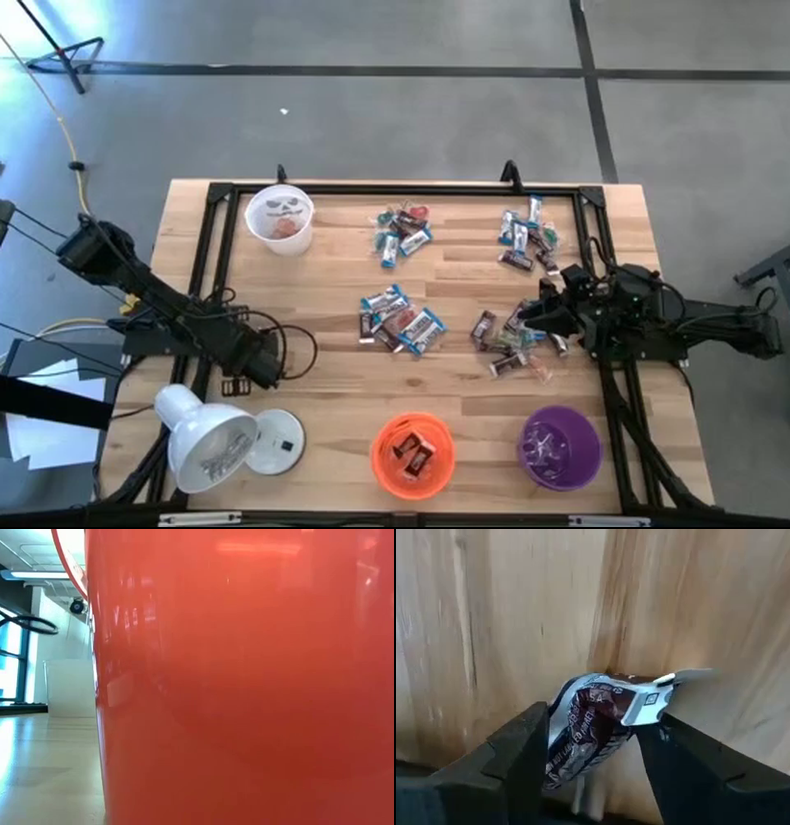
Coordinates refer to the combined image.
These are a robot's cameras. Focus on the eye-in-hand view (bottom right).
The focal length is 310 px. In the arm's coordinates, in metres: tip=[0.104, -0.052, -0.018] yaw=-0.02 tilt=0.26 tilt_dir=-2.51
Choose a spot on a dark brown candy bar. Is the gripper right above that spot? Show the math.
Dark brown candy bar: pixel (588, 724)
Where the gripper would land: (600, 718)
Gap right in the image ≈ -0.002 m
Gap up in the image ≈ 0.009 m
Image right, in the arm's axes = (cos(yaw), sin(yaw)) = (cos(-0.02), sin(-0.02)) = (1.000, -0.020)
Image up, in the arm's axes = (-sin(yaw), cos(yaw)) = (0.020, 1.000)
Move = gap right · image right + gap up · image up = -0.002 · (1.000, -0.020) + 0.009 · (0.020, 1.000) = (-0.002, 0.009) m
New position = tip + move = (0.104, -0.052) + (-0.002, 0.009) = (0.102, -0.043) m
Distance to move = √((-0.002)² + 0.009²) = 0.009 m
Lined up (within 0.02 m)? 0.009 < 0.02, so yes
